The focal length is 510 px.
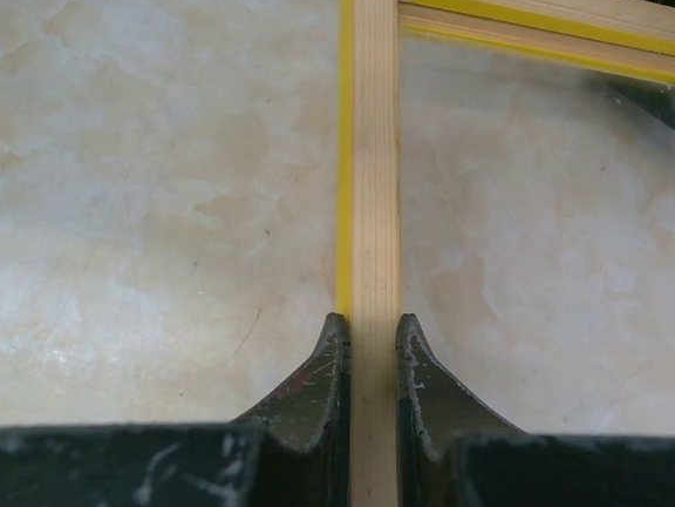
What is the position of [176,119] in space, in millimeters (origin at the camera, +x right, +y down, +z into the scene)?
(-62, -52, 205)

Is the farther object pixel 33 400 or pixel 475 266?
pixel 475 266

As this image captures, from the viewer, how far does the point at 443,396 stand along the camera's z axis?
8.8 cm

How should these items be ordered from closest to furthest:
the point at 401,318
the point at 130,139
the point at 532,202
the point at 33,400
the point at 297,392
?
the point at 297,392 < the point at 401,318 < the point at 33,400 < the point at 130,139 < the point at 532,202

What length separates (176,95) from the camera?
20.7 cm

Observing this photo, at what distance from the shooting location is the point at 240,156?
20.5cm

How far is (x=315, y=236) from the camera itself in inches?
7.93

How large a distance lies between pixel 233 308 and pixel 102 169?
70 millimetres

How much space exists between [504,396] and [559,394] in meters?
0.03

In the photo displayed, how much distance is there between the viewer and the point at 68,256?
0.19 metres

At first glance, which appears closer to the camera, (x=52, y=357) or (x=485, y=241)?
(x=52, y=357)

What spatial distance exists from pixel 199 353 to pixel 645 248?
0.660 feet

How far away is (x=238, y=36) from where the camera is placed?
8.56 inches

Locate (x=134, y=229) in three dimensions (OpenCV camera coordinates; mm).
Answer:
(-73, -9, 192)

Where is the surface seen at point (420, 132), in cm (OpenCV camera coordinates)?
(3.6, -5.3, 22.0)

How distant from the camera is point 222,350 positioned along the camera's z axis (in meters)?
0.19

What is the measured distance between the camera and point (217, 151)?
204 millimetres

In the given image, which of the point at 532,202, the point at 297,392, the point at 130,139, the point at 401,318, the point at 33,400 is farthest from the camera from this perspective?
the point at 532,202

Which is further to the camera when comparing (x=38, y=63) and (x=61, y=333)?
(x=38, y=63)

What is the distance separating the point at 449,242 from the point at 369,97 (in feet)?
0.26

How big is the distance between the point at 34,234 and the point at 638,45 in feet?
0.79

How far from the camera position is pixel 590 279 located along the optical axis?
0.22 meters

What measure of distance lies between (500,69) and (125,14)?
164mm
